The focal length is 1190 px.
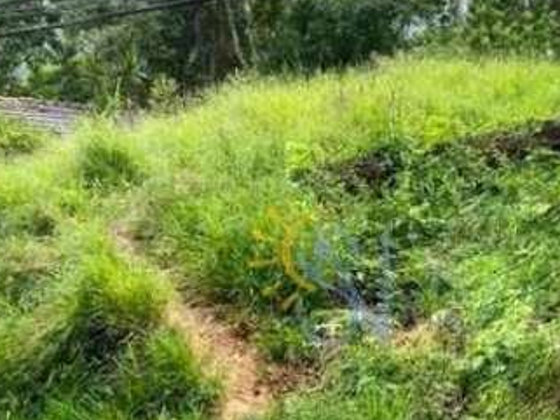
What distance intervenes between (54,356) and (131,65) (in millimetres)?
25424

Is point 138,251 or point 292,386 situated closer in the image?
point 292,386

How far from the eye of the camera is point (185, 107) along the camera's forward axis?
1998cm

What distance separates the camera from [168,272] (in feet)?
43.5

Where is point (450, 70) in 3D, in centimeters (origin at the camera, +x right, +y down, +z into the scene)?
(252, -205, 1756)

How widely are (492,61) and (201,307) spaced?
8.07 m

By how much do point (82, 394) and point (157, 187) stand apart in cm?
421

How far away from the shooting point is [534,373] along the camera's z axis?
9.45m

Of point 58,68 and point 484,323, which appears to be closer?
point 484,323

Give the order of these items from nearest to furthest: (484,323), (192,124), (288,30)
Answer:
(484,323)
(192,124)
(288,30)

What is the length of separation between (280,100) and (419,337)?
701 centimetres

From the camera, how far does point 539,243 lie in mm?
11809

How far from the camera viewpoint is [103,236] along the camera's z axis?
46.2ft

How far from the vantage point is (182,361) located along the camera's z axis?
11287 mm

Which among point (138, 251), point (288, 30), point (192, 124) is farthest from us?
point (288, 30)

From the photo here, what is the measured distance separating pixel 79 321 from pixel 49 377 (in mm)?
637

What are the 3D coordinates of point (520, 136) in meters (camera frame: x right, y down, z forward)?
(2.87, -0.87, 14.08)

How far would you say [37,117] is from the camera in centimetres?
2863

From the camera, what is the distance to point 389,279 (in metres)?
11.9

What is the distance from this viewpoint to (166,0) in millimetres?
18985

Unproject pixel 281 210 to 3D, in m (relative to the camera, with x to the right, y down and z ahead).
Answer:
(0.02, 0.00, 13.04)

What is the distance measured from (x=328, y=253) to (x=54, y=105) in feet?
63.6

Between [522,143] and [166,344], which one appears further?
[522,143]
